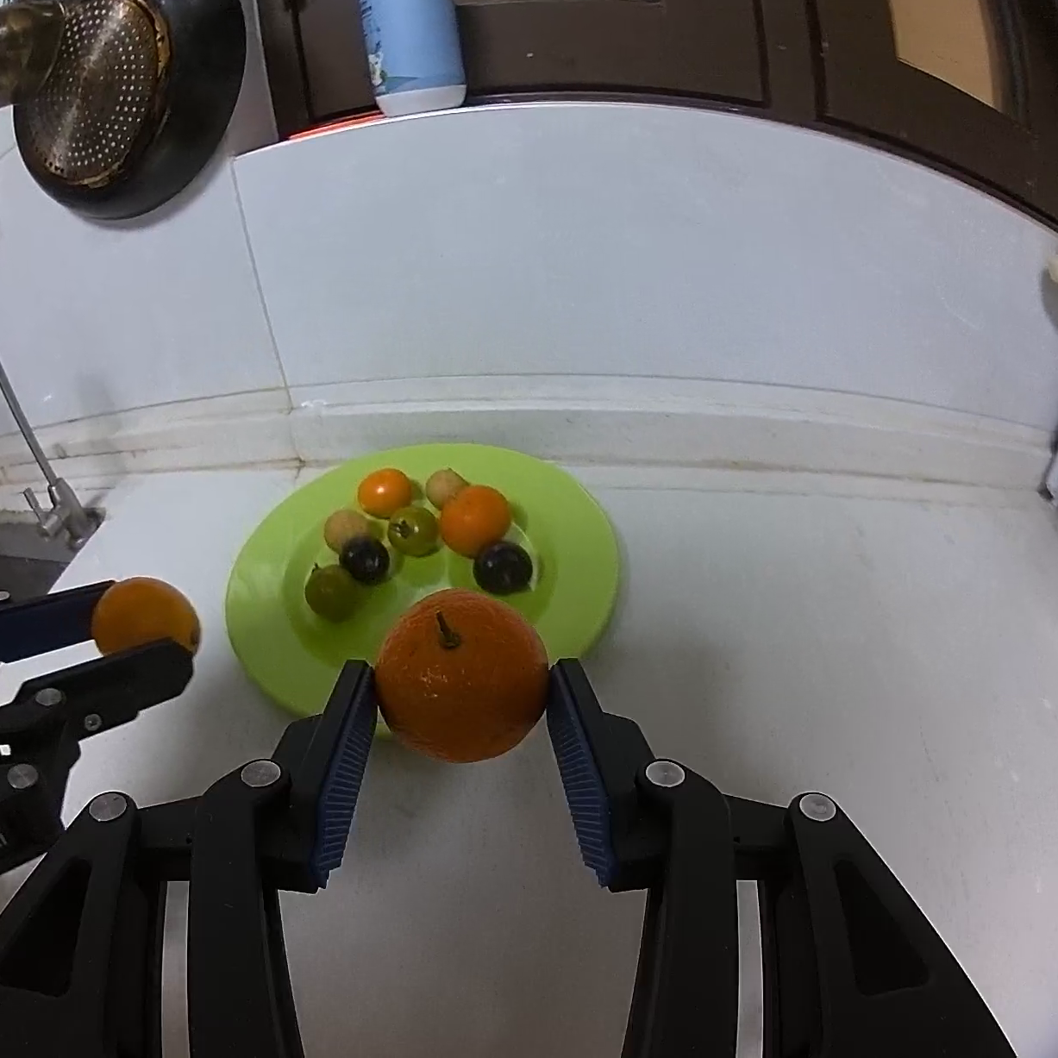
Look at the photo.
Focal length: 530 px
Moving the faucet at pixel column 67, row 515 over to the green plate at pixel column 288, row 647 requires a horizontal shift in the frame to the right.
depth from camera, the green plate at pixel column 288, row 647 vs the orange at pixel column 460, row 662: farther
In terms of distance from the viewer, the faucet is, compared with the green plate at pixel column 288, row 647, farther.
